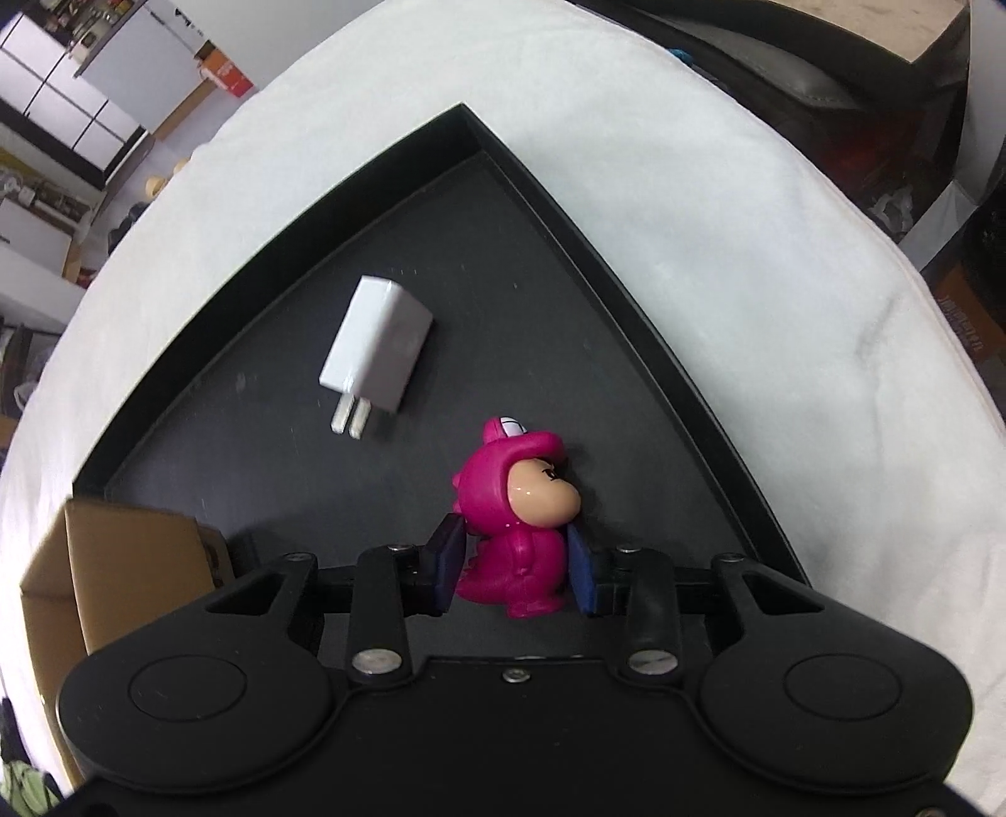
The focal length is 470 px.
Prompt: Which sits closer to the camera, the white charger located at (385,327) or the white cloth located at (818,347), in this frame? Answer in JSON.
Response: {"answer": "white cloth"}

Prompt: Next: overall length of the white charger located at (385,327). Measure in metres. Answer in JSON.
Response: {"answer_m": 0.062}

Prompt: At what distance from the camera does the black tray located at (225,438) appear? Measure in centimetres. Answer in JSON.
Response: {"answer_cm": 23.0}

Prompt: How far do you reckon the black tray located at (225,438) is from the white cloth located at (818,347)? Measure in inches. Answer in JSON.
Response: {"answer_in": 11.4}

